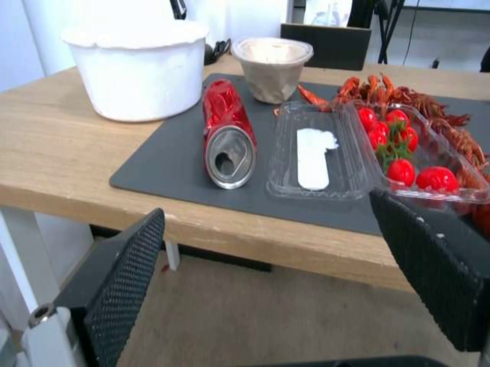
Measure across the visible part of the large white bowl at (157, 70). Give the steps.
True span ≈ 18.4 cm
Edge pixels: (81, 76), (203, 67)
Apparent span = √((203 − 81)² + (76 − 67)²) = 122 px
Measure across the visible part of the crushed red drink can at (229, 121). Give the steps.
True span ≈ 13.1 cm
Edge pixels: (229, 80), (230, 188)
Apparent span = √((230 − 229)² + (188 − 80)²) = 108 px
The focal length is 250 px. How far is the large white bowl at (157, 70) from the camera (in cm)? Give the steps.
Distance = focal length × true span / apparent span = 250 × 18.4 / 122 = 37.7 cm
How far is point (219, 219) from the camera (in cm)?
24.4
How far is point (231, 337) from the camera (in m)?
0.956
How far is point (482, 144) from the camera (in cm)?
35.9
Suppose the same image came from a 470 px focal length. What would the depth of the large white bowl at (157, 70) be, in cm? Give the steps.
Distance = focal length × true span / apparent span = 470 × 18.4 / 122 = 70.9 cm
